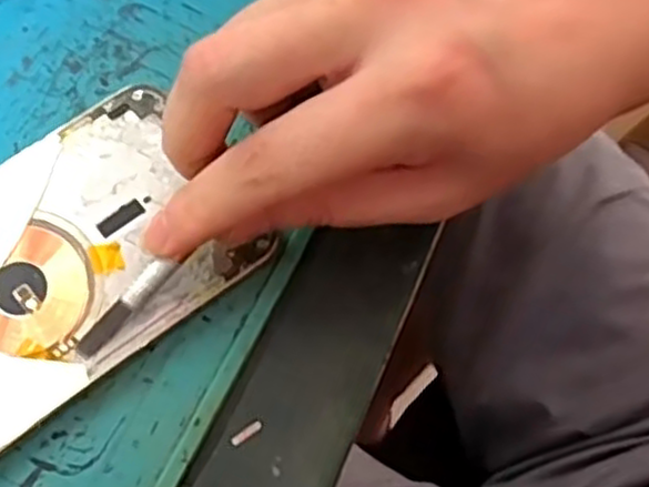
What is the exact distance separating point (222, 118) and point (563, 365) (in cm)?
39.8

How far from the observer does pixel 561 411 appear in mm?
546

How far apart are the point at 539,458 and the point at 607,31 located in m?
0.36

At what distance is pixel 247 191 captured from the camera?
8.23 inches

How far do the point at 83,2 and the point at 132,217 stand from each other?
95mm

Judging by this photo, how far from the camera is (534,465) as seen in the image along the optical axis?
0.54m

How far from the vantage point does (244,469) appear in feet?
0.79

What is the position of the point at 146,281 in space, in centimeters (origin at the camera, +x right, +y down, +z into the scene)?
(-5.3, 1.1, 23.2)

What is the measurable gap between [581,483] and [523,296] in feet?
0.42

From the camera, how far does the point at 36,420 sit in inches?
8.72

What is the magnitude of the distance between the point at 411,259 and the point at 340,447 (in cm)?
6.6

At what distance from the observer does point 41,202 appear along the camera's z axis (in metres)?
0.24

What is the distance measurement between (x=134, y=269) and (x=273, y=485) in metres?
0.08

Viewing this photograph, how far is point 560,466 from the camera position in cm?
52.2

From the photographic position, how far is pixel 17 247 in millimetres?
238

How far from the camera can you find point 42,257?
23.9 centimetres

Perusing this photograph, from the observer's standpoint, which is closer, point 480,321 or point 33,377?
point 33,377

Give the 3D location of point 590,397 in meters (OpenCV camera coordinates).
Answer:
(0.154, 0.094, 0.544)

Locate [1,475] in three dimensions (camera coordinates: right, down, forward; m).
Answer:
(-0.095, 0.069, 0.220)
